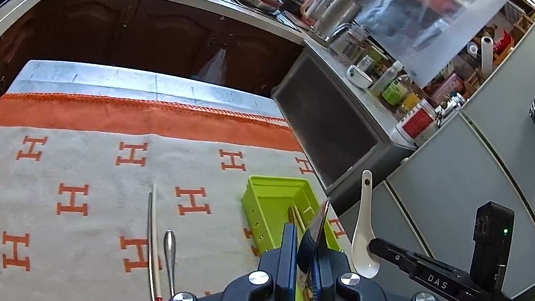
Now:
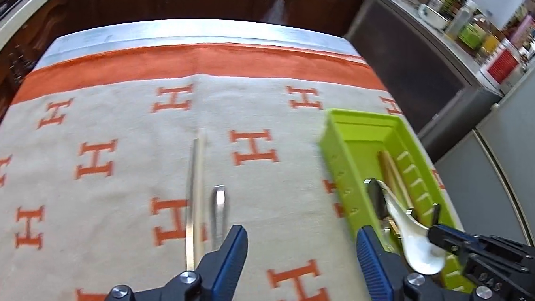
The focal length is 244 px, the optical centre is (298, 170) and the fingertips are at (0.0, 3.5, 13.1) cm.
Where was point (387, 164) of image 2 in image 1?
[295, 216]
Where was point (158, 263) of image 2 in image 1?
[128, 285]
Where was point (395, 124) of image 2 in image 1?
[303, 184]
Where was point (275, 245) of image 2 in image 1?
[208, 274]
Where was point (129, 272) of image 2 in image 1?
[106, 291]
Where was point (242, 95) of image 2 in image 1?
[185, 156]
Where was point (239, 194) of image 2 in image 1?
[182, 237]
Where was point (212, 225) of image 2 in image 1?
[165, 258]
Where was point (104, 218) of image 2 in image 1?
[82, 249]
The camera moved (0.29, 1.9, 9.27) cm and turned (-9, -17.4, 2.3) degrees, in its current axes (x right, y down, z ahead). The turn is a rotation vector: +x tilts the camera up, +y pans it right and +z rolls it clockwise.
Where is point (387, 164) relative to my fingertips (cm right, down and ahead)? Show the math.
Match in image 1: (295, 216)
Lens distortion: too large to triangulate
Depth: about 30.1 cm
Right of the camera: about 11.6 cm
Down from the camera: about -0.8 cm
From the fingertips = (right, down, depth) - fingertips = (11.6, -0.8, 30.1) - (0.0, 3.5, 13.1) = (11.6, -4.3, 17.0) cm
Is that point where the fingertips would close? no
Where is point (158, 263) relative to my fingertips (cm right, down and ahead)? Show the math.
Match in image 1: (128, 285)
Lens distortion: too large to triangulate
Depth: about 16.2 cm
Right of the camera: about -11.2 cm
Down from the camera: about 7.4 cm
From the fingertips = (right, down, depth) - fingertips = (-11.2, 7.4, 16.2) - (0.0, 3.5, 13.1) = (-11.2, 3.9, 3.1) cm
Is that point where the fingertips would close? no
